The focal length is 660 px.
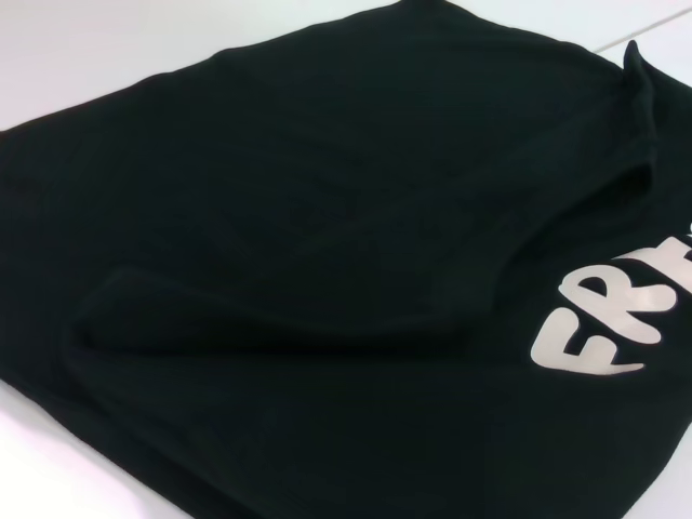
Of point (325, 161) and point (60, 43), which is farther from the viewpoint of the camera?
point (60, 43)

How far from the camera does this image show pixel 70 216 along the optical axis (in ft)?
1.19

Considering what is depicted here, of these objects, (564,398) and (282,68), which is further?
(282,68)

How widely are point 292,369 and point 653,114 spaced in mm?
357

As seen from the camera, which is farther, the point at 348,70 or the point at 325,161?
the point at 348,70

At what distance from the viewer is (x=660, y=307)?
30.8cm

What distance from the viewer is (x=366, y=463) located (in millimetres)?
248

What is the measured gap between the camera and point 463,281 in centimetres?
33.0

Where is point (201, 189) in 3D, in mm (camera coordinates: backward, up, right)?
(-387, 43, -80)

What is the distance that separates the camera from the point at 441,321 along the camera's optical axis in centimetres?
30.7

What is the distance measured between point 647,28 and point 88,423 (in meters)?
0.61

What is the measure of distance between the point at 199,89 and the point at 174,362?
26.2cm

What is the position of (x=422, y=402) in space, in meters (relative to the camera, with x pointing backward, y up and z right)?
(-0.269, -0.057, 0.034)

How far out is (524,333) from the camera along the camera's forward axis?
11.91 inches

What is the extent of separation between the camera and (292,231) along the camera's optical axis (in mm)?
361

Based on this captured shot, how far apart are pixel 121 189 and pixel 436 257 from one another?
0.604 ft

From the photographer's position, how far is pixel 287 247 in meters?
0.35
